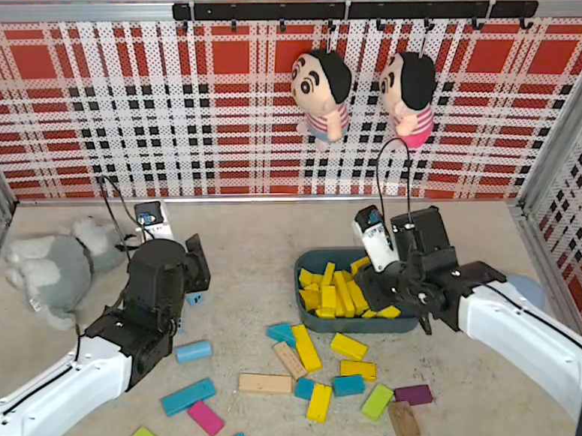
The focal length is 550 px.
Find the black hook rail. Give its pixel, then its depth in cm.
(183, 13), 89.7 cm
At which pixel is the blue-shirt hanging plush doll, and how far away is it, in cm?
(321, 79), 92.2 cm
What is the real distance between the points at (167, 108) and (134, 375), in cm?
64.7
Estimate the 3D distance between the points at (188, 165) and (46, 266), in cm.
40.0
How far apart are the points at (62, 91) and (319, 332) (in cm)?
67.3
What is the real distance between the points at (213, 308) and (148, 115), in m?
0.41
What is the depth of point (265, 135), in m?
1.17
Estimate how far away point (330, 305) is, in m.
1.00
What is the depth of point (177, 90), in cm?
106.9
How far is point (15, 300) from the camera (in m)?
1.07
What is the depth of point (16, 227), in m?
1.20
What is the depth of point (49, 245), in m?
1.03
